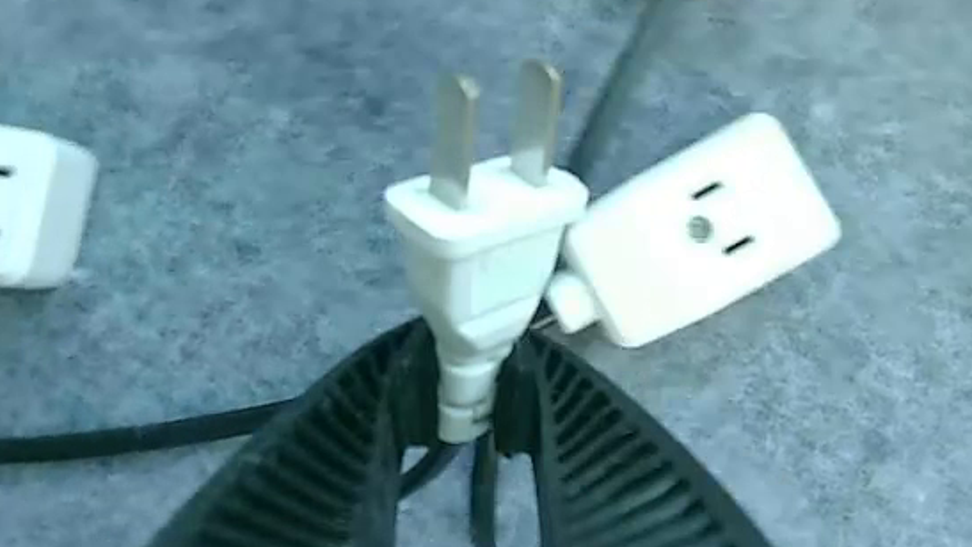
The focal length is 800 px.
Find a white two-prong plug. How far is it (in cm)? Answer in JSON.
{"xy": [482, 237], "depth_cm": 9.9}
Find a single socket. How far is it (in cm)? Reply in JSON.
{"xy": [697, 228], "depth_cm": 15.0}
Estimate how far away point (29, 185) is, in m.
0.147
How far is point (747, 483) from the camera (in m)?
0.164
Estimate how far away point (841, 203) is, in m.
0.171
